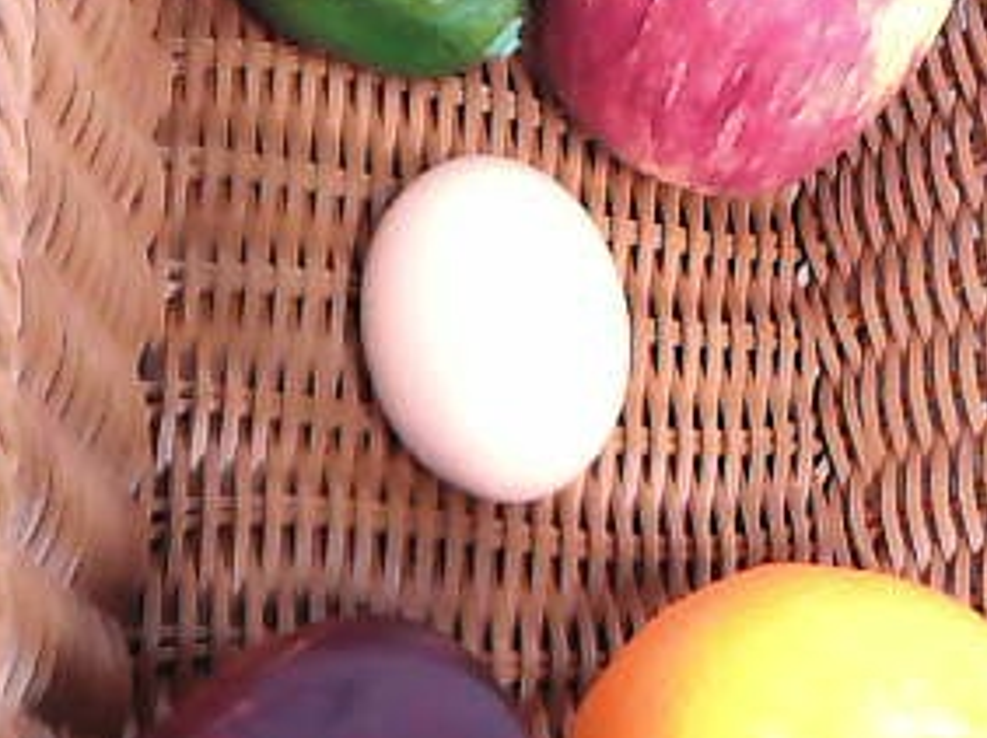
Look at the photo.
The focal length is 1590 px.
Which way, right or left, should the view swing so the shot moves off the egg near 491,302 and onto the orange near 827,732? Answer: right
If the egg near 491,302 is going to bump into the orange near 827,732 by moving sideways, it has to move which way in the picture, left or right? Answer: right
